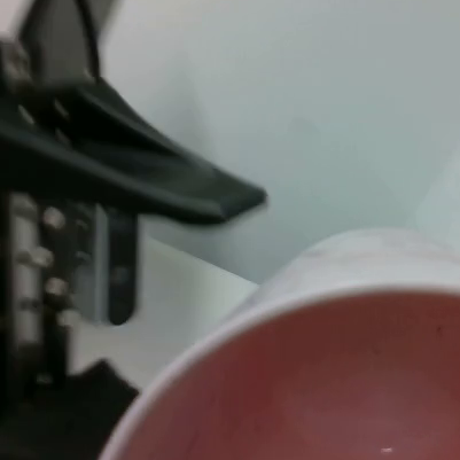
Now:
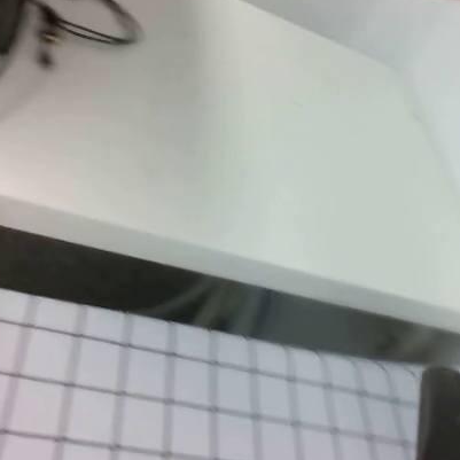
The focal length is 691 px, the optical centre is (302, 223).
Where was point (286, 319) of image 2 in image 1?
out of view
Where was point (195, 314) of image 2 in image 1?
out of view
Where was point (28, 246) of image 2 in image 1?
out of view
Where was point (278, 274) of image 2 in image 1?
out of view
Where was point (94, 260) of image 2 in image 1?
out of view
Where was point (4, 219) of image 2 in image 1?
out of view
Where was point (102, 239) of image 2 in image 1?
out of view
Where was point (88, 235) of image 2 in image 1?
out of view
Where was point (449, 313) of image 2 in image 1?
out of view
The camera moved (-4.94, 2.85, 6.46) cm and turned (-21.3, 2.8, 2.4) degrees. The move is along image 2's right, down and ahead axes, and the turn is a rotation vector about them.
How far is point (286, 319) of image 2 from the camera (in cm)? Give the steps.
Same point in image 1: out of view, so can't triangulate
Depth by eye ≈ 73.6 cm
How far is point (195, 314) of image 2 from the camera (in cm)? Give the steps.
Same point in image 1: out of view, so can't triangulate
Depth by eye ≈ 70.3 cm
